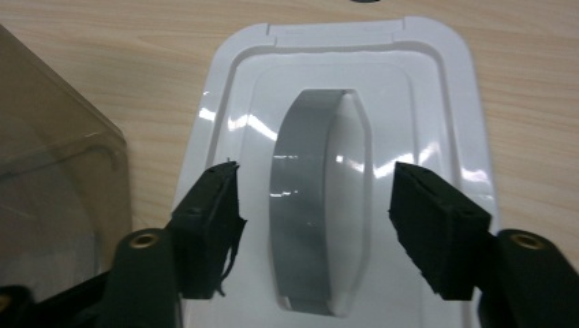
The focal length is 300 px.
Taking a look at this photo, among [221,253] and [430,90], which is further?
[430,90]

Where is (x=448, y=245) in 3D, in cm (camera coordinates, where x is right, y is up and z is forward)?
(3.8, -2.0, 7.1)

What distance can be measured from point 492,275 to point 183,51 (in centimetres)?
23.9

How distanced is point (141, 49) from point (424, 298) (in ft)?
0.859

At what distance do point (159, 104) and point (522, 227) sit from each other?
0.236 meters

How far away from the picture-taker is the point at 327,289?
0.126m

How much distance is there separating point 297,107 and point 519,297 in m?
0.119

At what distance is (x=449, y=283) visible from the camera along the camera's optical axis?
7.3cm

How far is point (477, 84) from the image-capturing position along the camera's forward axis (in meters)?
0.170

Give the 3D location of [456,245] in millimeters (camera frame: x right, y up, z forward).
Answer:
(40, -19, 70)

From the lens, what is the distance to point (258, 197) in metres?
0.168

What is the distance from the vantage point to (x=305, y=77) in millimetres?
194

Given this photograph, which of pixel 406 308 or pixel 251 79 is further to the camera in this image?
pixel 251 79

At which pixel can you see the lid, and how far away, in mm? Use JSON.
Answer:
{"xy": [437, 82], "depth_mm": 178}

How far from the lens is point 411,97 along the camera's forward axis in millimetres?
178

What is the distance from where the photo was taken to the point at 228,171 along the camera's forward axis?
0.306 feet

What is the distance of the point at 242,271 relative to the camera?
154mm

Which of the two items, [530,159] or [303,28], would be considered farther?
[303,28]
